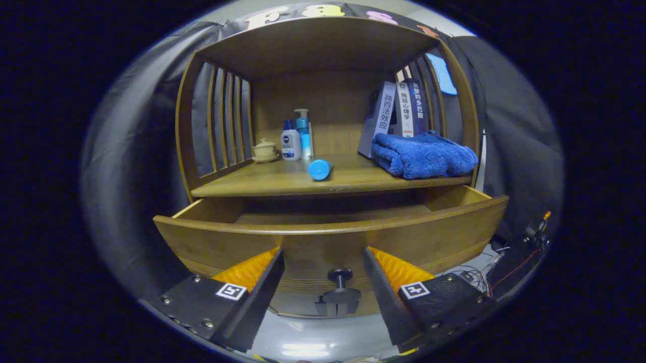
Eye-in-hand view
Relative to the camera, the folded blue towel at 424,154 sits at a depth of 20.4 cm.
Relative to the camera, the small lidded cup at 264,149 sits at a depth of 45.3 cm.
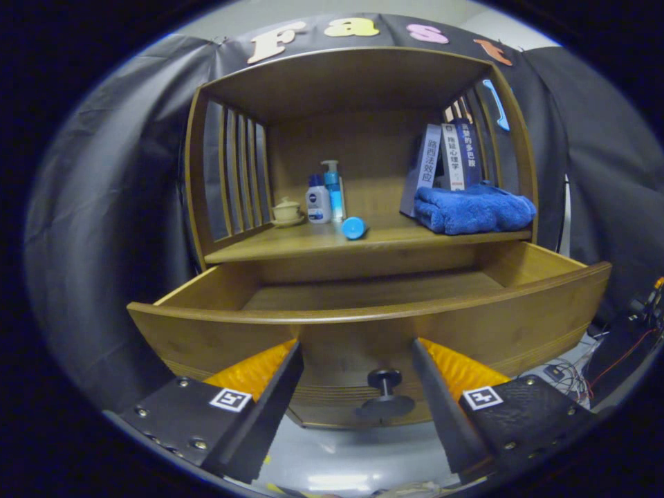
Relative to the camera, pixel 532,196 sits at a depth of 22.4 cm.
Relative to the camera, the countertop at 301,243 sits at a depth of 33.6 cm.
